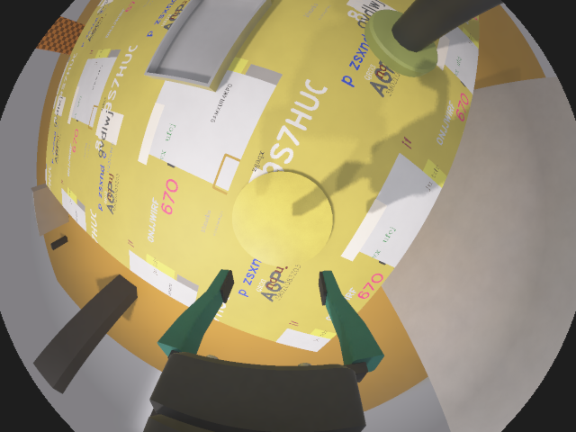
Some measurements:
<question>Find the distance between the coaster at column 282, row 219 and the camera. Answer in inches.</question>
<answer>7.5 inches</answer>
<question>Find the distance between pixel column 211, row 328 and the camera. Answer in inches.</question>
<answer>61.8 inches</answer>
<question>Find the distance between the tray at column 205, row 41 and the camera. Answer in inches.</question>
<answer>5.1 inches</answer>
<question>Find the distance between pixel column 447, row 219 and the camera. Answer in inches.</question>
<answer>18.3 inches</answer>
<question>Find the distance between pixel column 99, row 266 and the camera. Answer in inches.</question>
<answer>57.4 inches</answer>
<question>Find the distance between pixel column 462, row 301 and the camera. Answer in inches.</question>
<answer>11.9 inches</answer>
